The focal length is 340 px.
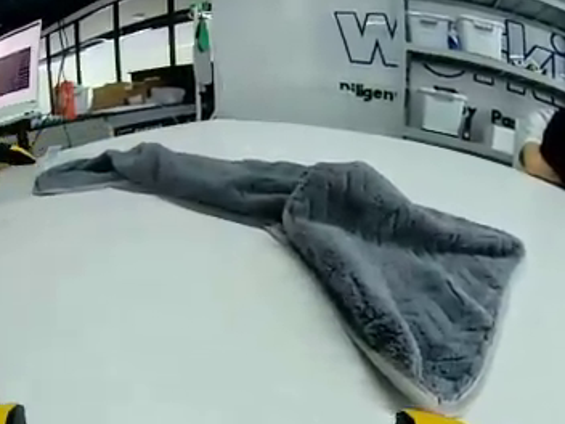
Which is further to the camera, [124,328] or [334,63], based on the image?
[334,63]

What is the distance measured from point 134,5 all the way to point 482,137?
4220 millimetres

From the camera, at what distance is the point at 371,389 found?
6.01 inches

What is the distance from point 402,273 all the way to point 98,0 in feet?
17.07

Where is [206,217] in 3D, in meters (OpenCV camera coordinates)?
(-0.080, 0.006, 0.350)

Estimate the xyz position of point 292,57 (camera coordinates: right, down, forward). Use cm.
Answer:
(13.7, -128.9, 262.3)

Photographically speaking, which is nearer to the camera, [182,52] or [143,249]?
[143,249]

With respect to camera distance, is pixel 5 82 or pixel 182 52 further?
pixel 182 52

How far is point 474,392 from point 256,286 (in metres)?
0.16

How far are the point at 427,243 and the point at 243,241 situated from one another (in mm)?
168

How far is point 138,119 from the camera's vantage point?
2353 mm

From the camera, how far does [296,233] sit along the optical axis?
274 millimetres

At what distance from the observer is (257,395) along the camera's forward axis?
0.478 feet

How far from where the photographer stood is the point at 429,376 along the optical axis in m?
0.16

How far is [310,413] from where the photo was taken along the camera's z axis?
0.452 feet

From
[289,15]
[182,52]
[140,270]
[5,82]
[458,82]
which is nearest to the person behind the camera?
[140,270]

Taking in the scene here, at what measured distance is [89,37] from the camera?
13.186 ft

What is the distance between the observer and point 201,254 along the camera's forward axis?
27.4 centimetres

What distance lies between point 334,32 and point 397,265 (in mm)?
2675

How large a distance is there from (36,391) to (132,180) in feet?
1.15

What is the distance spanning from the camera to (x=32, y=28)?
58.7cm

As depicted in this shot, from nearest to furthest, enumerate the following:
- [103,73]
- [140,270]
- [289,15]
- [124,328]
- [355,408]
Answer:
1. [355,408]
2. [124,328]
3. [140,270]
4. [289,15]
5. [103,73]

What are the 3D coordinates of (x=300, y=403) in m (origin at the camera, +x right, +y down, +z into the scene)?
(0.012, 0.090, 0.143)
